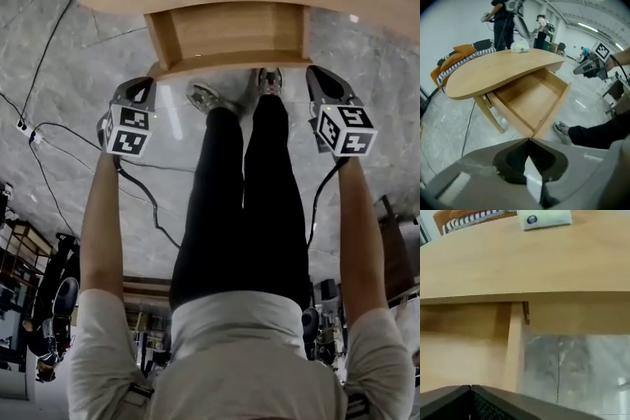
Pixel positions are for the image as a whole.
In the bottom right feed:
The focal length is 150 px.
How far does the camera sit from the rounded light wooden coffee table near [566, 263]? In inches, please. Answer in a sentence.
The rounded light wooden coffee table near [566, 263] lies at roughly 9.3 inches from the camera.
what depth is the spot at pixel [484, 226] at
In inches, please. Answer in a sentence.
The spot at pixel [484, 226] sits 19.5 inches from the camera.
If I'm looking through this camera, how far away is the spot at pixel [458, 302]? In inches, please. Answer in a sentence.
The range from the camera to the spot at pixel [458, 302] is 8.4 inches.
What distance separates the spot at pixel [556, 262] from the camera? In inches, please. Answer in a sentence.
From the viewpoint of this photo, the spot at pixel [556, 262] is 9.5 inches away.
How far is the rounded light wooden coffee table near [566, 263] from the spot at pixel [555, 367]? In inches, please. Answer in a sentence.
Taking depth into account, the rounded light wooden coffee table near [566, 263] and the spot at pixel [555, 367] are 17.4 inches apart.
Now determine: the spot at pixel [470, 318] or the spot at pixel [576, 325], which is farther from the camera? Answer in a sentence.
Ranking the spot at pixel [470, 318] and the spot at pixel [576, 325] by depth, the farther comes out as the spot at pixel [470, 318].
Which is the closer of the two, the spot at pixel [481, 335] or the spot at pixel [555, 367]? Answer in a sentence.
For the spot at pixel [481, 335] versus the spot at pixel [555, 367], closer to the camera is the spot at pixel [481, 335].
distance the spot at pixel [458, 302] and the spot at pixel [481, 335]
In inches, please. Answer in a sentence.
The spot at pixel [458, 302] and the spot at pixel [481, 335] sit about 4.0 inches from each other.
